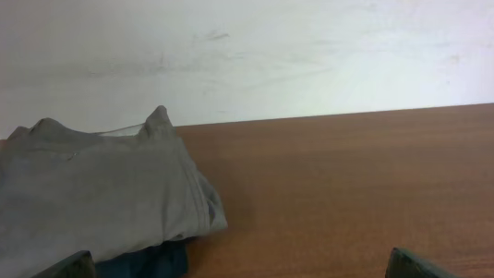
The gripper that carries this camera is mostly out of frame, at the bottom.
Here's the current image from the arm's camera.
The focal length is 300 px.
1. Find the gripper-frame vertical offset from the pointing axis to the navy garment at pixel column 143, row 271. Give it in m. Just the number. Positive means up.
-0.130
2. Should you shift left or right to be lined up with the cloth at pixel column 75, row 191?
left
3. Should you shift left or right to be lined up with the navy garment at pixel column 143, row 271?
left
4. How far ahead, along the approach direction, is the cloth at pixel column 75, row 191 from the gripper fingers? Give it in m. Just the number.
0.166
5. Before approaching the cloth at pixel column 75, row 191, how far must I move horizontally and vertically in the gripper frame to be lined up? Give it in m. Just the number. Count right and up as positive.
-0.158, -0.078
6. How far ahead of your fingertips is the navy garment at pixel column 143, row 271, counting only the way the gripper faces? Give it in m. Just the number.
0.121
